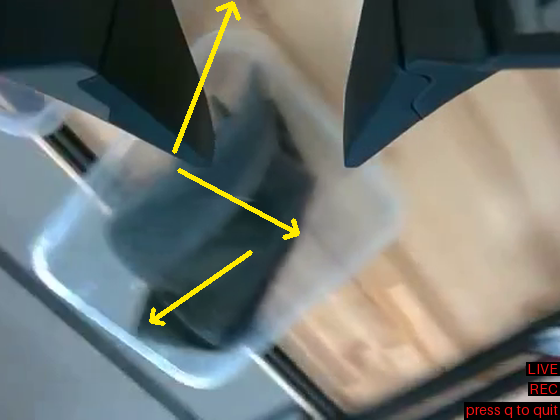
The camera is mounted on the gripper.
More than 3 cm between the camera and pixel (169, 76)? Yep
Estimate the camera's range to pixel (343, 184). Depth: 41 cm.
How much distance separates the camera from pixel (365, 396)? Close to 51 cm.
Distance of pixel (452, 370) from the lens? The depth is 48 cm.
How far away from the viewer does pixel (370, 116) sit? I'd estimate 7 cm.
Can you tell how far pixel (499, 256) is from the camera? 42 cm.
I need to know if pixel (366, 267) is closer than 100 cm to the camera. Yep
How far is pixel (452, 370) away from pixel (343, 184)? About 29 cm.
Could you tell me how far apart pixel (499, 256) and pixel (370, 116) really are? Approximately 42 cm.
